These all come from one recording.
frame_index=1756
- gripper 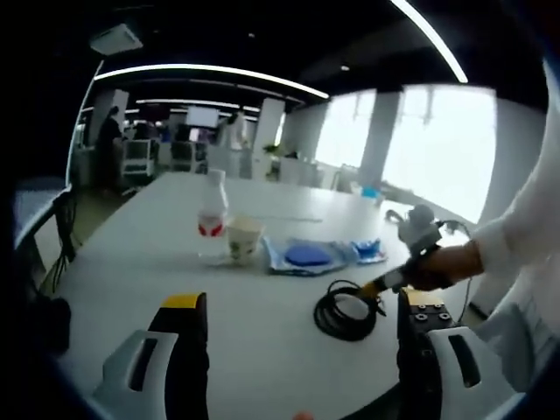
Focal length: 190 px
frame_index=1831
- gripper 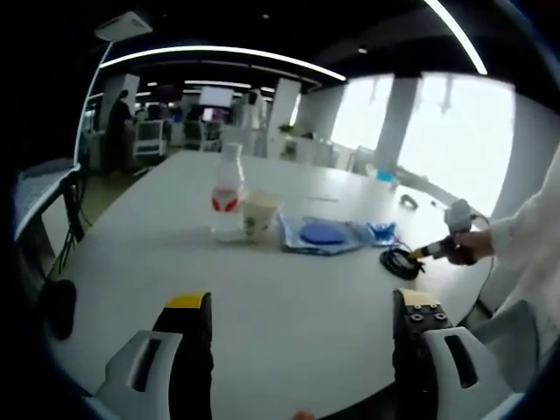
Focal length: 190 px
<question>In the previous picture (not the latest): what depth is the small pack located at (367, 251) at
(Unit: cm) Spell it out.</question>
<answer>Fifty centimetres</answer>
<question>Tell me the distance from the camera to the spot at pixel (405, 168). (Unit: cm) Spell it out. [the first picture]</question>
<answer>Two hundred forty-five centimetres</answer>
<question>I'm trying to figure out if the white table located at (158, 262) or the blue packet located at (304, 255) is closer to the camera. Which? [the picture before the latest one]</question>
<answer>The white table</answer>
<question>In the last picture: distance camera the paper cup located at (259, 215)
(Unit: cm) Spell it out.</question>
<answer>Thirty-two centimetres</answer>
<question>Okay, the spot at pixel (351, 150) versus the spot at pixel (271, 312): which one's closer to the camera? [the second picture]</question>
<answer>The spot at pixel (271, 312)</answer>
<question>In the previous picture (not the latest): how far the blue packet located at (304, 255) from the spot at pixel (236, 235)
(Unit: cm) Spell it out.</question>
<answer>Seventeen centimetres</answer>
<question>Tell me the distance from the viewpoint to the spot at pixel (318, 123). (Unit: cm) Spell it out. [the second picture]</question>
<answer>Four hundred eighty-one centimetres</answer>
